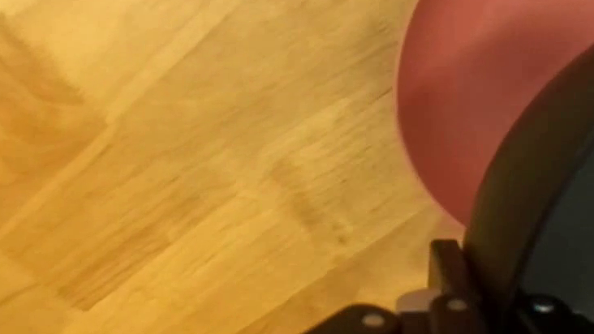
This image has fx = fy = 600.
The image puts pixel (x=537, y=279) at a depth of 0.176 meters.
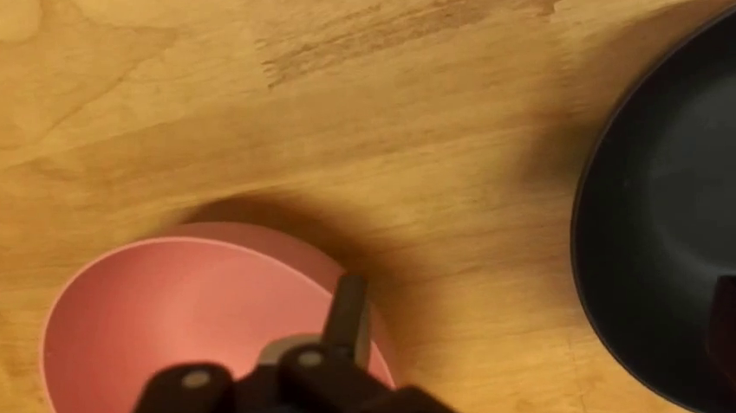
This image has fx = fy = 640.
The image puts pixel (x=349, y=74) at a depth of 0.291 meters.
